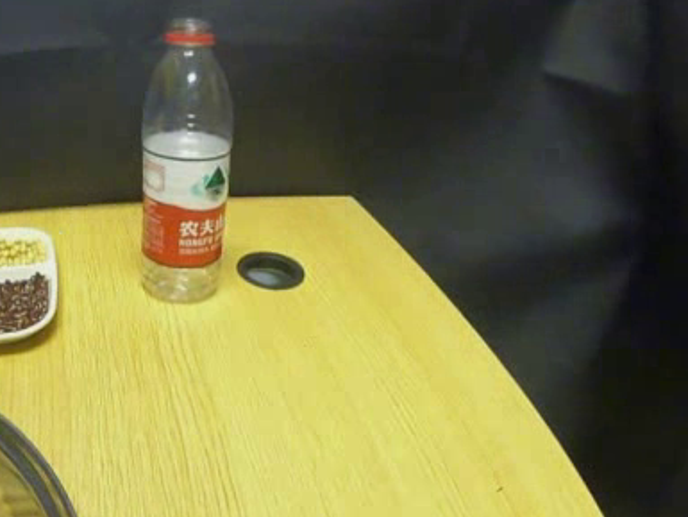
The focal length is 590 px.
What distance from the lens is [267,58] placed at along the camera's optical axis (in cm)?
51.6

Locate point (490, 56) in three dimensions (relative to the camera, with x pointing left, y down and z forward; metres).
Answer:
(-0.186, -0.245, 0.593)

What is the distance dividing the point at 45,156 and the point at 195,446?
353 millimetres

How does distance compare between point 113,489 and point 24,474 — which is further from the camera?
point 113,489

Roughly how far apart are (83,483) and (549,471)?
28.8 centimetres

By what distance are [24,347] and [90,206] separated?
0.781 ft

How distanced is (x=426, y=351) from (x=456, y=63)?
354 millimetres

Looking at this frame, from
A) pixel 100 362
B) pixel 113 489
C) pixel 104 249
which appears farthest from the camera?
pixel 104 249

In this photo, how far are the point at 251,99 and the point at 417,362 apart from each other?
0.309m

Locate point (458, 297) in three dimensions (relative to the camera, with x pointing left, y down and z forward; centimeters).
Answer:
(-14.9, 5.0, 73.1)

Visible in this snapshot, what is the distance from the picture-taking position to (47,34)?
421 millimetres

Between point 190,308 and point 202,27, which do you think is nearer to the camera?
point 202,27

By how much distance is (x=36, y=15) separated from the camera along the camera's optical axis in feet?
1.336

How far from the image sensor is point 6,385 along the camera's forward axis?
298 mm

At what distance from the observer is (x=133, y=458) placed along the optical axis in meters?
0.275

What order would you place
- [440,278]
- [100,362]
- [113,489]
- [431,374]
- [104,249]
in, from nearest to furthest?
[113,489], [100,362], [431,374], [104,249], [440,278]

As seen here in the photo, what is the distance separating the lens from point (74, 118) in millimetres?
473

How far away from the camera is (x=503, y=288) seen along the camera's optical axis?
0.742m

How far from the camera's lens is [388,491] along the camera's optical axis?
0.296 m

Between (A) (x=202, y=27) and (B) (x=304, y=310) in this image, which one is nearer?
(A) (x=202, y=27)

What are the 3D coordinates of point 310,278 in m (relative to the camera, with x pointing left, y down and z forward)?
(0.028, 0.018, 0.480)

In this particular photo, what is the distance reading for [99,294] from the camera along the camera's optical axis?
40.3 centimetres

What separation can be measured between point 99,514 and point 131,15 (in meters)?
0.444
